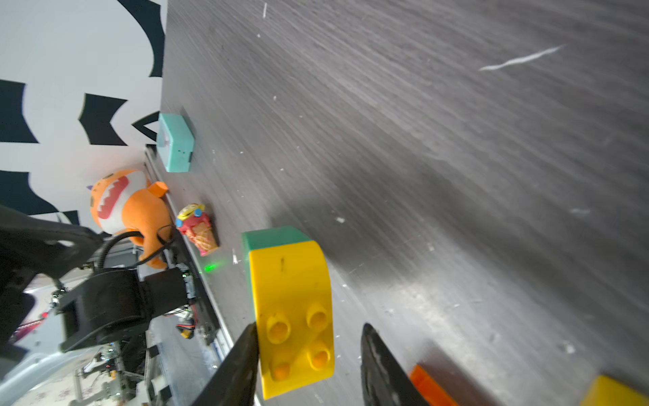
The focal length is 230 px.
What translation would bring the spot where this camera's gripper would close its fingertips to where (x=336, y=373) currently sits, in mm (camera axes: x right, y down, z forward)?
(19, 82, 96)

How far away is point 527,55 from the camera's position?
92 mm

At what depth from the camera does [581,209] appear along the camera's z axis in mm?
87

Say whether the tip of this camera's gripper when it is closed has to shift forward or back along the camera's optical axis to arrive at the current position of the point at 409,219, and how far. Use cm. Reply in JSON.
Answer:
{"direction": "forward", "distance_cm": 3.8}

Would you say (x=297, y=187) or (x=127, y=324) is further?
(x=127, y=324)

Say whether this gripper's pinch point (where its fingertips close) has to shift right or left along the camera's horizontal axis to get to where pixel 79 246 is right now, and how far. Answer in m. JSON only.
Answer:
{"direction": "left", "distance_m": 0.153}

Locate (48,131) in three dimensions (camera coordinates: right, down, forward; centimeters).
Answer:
(-49.0, -12.7, 42.0)

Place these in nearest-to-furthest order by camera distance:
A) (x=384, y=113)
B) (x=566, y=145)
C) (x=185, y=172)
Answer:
(x=566, y=145)
(x=384, y=113)
(x=185, y=172)

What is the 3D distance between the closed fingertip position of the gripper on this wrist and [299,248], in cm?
3.4

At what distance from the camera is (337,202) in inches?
6.63

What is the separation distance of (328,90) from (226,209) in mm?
197

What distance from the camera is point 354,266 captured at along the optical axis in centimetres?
16.5

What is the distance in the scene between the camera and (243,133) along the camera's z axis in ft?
0.793

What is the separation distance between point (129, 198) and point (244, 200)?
1.166 ft

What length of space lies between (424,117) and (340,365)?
0.183 m

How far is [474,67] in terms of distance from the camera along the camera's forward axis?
0.104 metres

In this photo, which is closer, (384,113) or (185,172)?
(384,113)

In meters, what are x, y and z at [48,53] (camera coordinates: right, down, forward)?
(-0.419, -0.223, 0.358)

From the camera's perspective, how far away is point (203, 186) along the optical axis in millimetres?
335

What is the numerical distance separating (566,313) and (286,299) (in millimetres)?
116

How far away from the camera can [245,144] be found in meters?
0.242

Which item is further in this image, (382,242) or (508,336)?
(382,242)

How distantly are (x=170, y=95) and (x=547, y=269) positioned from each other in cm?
48.6

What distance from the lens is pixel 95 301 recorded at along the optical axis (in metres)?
0.297

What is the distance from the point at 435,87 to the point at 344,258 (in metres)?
0.115

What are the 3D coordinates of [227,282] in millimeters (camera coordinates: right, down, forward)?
(-120, 101, 318)

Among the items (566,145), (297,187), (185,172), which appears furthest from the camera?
(185,172)
